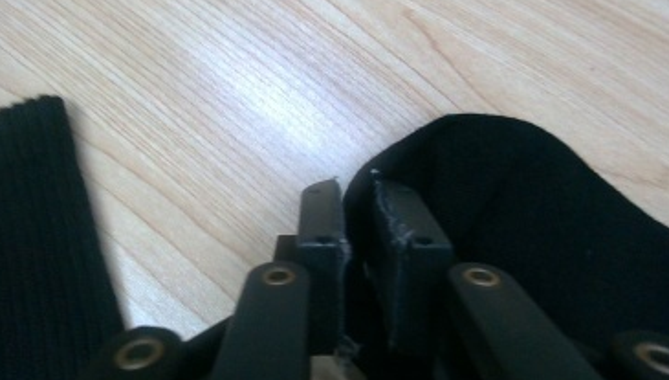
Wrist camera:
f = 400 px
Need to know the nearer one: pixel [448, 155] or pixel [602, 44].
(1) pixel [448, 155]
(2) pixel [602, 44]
(1)
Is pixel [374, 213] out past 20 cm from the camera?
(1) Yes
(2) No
(2)
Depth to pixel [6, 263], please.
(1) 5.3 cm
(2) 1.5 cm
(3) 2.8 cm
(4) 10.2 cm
(4)
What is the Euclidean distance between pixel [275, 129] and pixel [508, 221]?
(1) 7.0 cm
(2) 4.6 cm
(1)
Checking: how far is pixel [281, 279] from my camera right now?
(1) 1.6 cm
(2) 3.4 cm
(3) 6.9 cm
(3)
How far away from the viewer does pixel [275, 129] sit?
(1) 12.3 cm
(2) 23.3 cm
(1)
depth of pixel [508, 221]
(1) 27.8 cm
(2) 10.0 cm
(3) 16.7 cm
(2)
